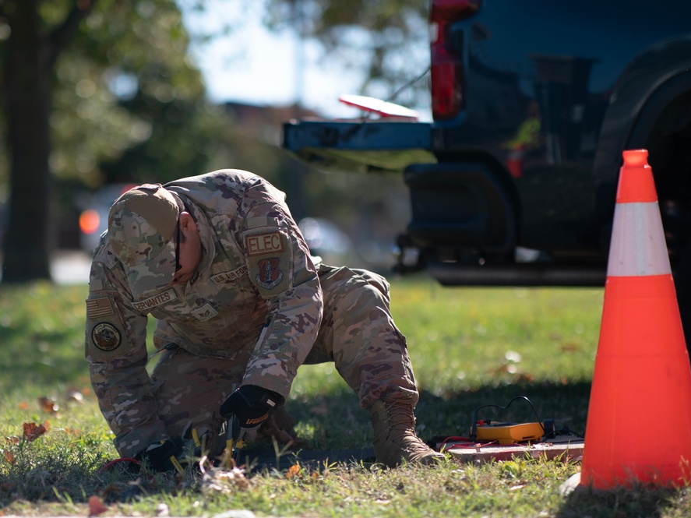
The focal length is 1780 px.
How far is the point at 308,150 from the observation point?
28.3 feet

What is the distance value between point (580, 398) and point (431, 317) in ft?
22.2

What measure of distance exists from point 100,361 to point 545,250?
97.6 inches

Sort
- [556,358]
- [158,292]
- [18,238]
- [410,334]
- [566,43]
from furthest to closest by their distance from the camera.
[18,238]
[410,334]
[556,358]
[566,43]
[158,292]

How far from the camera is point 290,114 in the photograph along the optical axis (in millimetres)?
59921

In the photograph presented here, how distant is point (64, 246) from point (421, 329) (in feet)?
204

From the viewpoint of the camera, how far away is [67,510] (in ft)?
16.5

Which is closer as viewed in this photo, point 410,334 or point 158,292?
point 158,292

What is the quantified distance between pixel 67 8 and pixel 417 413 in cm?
1755

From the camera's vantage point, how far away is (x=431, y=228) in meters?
8.09

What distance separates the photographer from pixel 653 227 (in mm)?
5283

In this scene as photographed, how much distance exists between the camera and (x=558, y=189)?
7.65m

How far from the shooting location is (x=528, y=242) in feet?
25.7

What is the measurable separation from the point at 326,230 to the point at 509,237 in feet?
217

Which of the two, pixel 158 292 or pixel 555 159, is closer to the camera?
pixel 158 292

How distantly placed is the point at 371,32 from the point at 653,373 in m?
35.3

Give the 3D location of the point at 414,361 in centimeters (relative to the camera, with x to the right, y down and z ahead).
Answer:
(43, 65, 1119)

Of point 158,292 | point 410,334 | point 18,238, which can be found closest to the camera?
point 158,292

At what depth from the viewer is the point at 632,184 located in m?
5.31

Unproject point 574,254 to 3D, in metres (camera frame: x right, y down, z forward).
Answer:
(1.07, -0.02, 8.28)

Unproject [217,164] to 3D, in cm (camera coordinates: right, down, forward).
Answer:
(-537, -397, 7473)

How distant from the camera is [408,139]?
316 inches
